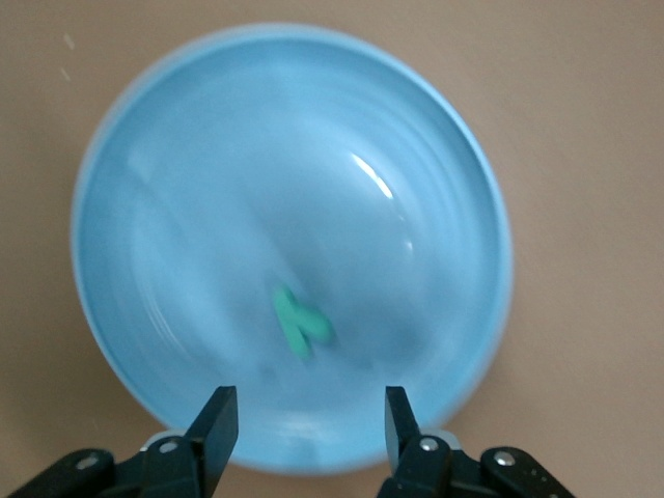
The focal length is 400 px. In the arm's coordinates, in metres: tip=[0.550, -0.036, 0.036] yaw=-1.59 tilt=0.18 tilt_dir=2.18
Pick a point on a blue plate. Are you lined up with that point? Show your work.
Blue plate: pixel (208, 209)
Where the gripper would land: (325, 364)
Gap right in the picture ≈ -0.056 m
Gap up in the picture ≈ 0.077 m
Picture right, in the arm's axes = (cos(yaw), sin(yaw)) = (cos(-1.59), sin(-1.59)) = (-0.019, -1.000)
Picture up, in the arm's axes = (-sin(yaw), cos(yaw)) = (1.000, -0.019)
Move = gap right × picture right + gap up × picture up = -0.056 × (-0.019, -1.000) + 0.077 × (1.000, -0.019) = (0.078, 0.055) m
Target = tip + move = (0.550, -0.036) + (0.078, 0.055) = (0.628, 0.019) m
Distance to move = √(0.078² + 0.055²) = 0.095 m
Lined up (within 0.02 m)? 0.095 ≥ 0.02, so no
